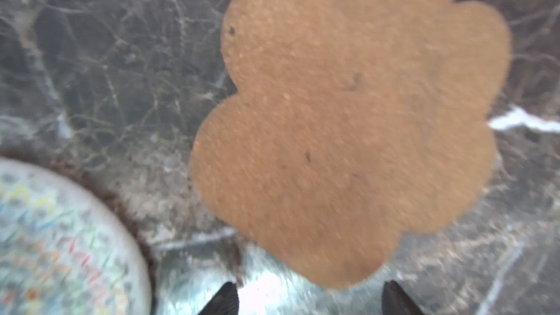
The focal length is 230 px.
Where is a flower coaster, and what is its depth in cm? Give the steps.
Position in the image: (349, 127)
Edges: (236, 85), (496, 148)
Apparent size = sqrt((496 - 236)^2 + (148 - 85)^2) = 268 px
Physical size ≈ 10.9 cm
Depth = focal length * physical size / apparent size = 230 * 10.9 / 268 = 9.4 cm
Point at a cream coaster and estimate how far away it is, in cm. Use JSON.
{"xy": [53, 259], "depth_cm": 8.6}
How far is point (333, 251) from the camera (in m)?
0.098
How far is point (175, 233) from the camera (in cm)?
9.5
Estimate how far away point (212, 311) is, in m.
0.075
